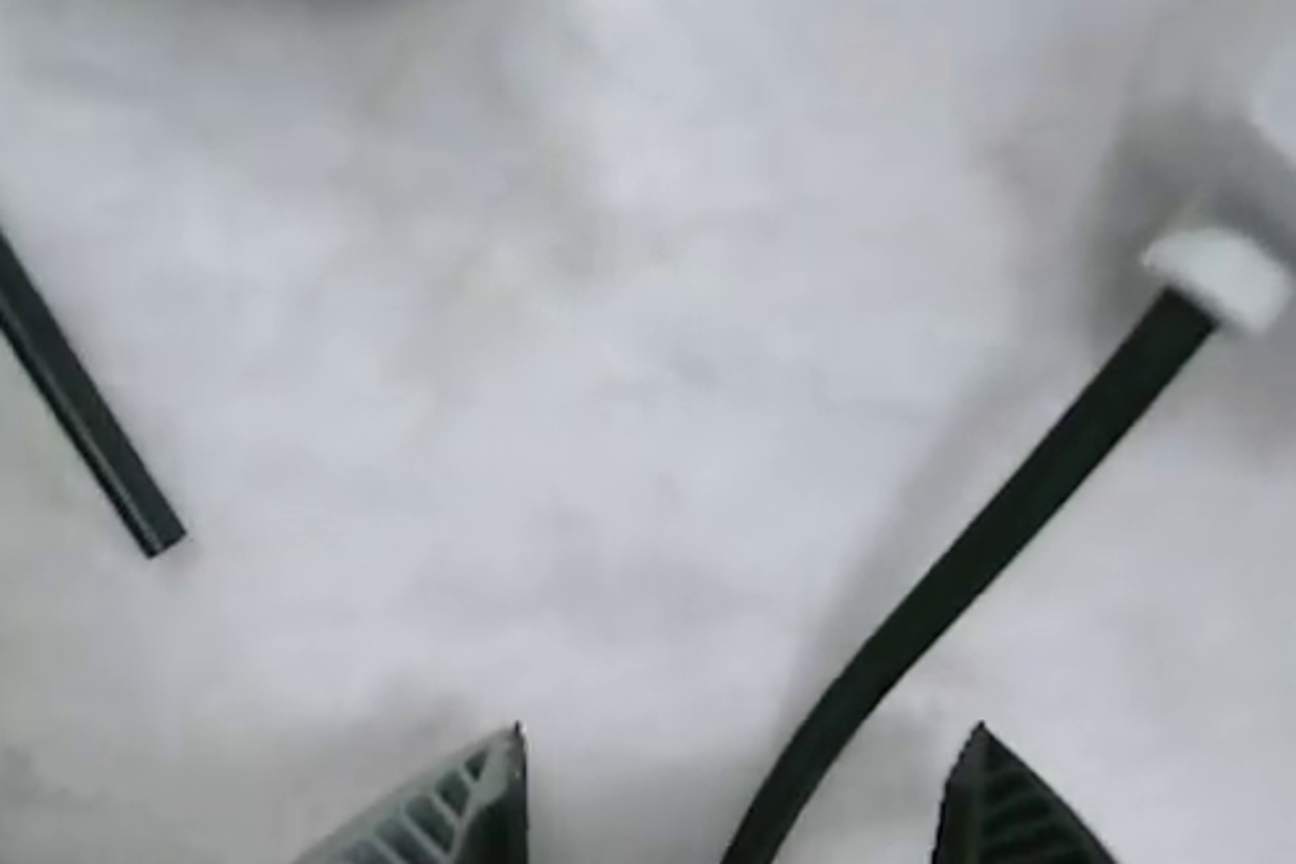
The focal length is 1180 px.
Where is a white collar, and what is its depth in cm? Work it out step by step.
Pixel: (1216, 273)
Edge pixels: (1170, 230), (1279, 316)
Apparent size = √((1279 − 1170)² + (316 − 230)²) = 139 px
Actual size ≈ 1.2 cm
Distance = focal length × actual size / apparent size = 1180 × 1.2 / 139 = 10.2 cm
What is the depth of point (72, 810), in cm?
14.0
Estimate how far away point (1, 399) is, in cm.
12.4
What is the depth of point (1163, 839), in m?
0.129
